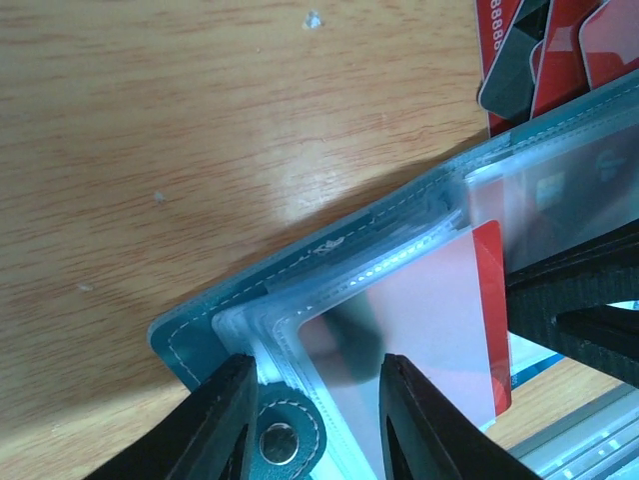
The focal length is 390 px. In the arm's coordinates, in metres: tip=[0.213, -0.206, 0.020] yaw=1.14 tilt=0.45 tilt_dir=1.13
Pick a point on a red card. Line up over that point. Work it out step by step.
Red card: pixel (609, 37)
Spot straight below the gripper: (318, 375)
Gap right in the picture: about 0.084 m
Gap up in the picture: about 0.075 m
Picture right, in the arm's axes = (cos(yaw), sin(yaw)) = (cos(1.14), sin(1.14)) = (0.418, 0.909)
Picture up, in the arm's axes = (-sin(yaw), cos(yaw)) = (-0.909, 0.418)
Move = gap right * picture right + gap up * picture up = 0.084 * (0.418, 0.909) + 0.075 * (-0.909, 0.418) = (-0.033, 0.108) m
New position = tip + move = (0.213, -0.206) + (-0.033, 0.108) = (0.180, -0.098) m
Length of the move = sqrt((-0.033)^2 + 0.108^2) = 0.113 m
Lined up already (within 0.02 m)? 0.113 >= 0.02, so no
